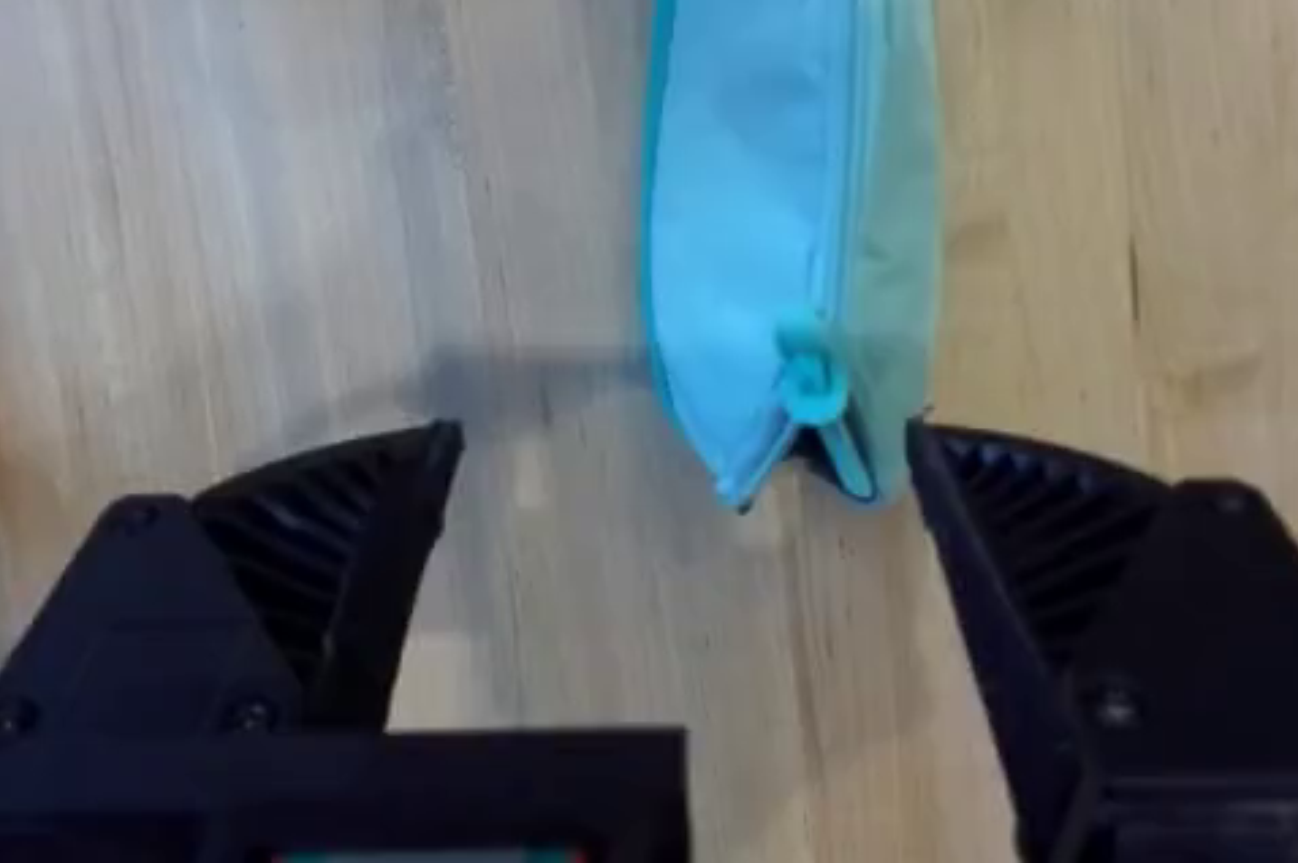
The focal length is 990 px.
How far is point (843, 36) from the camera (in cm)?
24.1
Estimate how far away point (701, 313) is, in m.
0.283
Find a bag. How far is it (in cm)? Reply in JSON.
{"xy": [786, 131], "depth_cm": 25.9}
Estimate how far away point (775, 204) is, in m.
0.261
